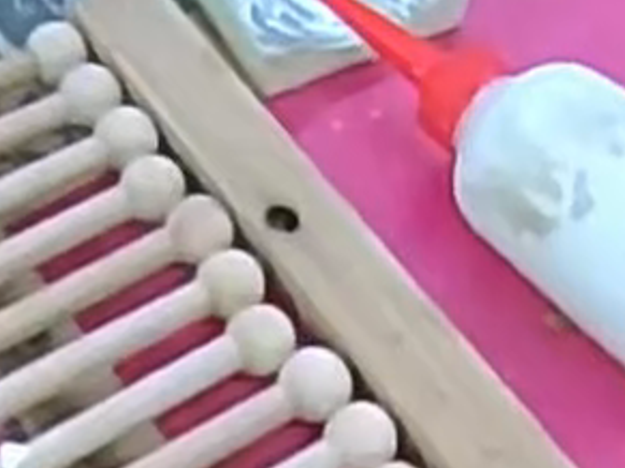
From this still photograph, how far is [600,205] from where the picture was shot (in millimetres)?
431

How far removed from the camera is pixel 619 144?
0.435 metres

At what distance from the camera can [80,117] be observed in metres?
0.484

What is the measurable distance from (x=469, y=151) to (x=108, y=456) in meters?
0.127

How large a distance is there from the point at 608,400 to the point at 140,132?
0.152 m

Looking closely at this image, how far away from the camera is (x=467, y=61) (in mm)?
478

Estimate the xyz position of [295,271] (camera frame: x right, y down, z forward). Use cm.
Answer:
(-0.5, 1.0, 45.9)

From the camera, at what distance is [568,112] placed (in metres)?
0.443

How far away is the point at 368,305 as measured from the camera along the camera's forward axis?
452mm

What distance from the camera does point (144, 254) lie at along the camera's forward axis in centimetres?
46.4

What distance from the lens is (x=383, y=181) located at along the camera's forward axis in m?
0.497

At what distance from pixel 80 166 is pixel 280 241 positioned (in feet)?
0.207

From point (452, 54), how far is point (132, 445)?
14.4 centimetres

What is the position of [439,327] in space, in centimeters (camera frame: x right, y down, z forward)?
(3.4, 2.5, 44.7)

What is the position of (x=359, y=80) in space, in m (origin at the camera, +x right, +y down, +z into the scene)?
(0.015, -0.047, 0.513)

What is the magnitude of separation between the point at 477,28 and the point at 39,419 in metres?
0.189

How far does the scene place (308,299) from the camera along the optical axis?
1.491 ft
